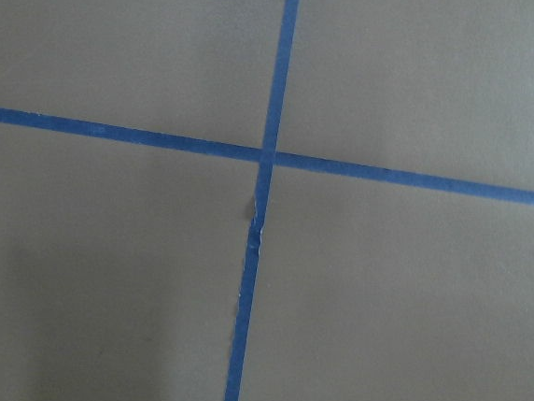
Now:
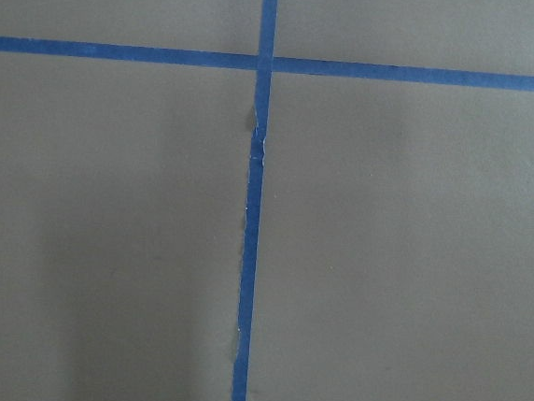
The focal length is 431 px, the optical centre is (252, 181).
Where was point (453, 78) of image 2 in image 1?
[440, 184]
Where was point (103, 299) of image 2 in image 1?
[88, 380]
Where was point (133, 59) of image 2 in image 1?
[141, 142]
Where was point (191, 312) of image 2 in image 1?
[177, 397]
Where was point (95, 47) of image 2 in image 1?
[104, 128]
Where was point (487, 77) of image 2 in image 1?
[471, 185]
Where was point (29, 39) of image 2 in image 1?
[37, 115]
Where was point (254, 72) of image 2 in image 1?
[256, 164]
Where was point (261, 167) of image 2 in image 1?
[257, 256]
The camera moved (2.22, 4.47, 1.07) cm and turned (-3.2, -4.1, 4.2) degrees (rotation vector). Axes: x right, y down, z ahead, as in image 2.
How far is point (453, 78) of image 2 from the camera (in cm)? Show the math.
Same point in image 1: (440, 184)
Lens distortion: small
Corrected for the turn = (440, 184) rotated by (3.2, 4.1, -4.2) degrees = (477, 144)
Parallax in y = 144 − 78 = 66 px
Pixels from centre = 144 − 181 = -37 px
Depth = (focal length × move down − pixels from centre × move ahead) ÷ parallax = (431 × 4.47 − (-37) × 1.07) ÷ 66 = (1926.57 − (-39.59)) ÷ 66 = 1966.16 ÷ 66 = 29.8 cm
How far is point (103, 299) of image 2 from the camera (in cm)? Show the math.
Same point in image 1: (88, 380)
Lens distortion: small
Corrected for the turn = (88, 380) rotated by (3.2, 4.1, -4.2) degrees = (139, 357)
Parallax in y = 357 − 299 = 58 px
Pixels from centre = 357 − 181 = 176 px
Depth = (focal length × move down − pixels from centre × move ahead) ÷ parallax = (431 × 4.47 − 176 × 1.07) ÷ 58 = (1926.57 − 188.32) ÷ 58 = 1738.25 ÷ 58 = 30.0 cm
